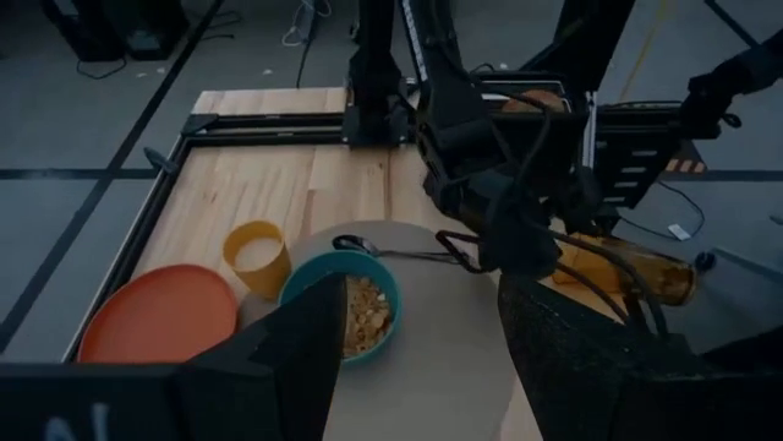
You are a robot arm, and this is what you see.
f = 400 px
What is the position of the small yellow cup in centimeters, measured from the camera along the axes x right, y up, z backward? -16.4, -6.8, -50.3
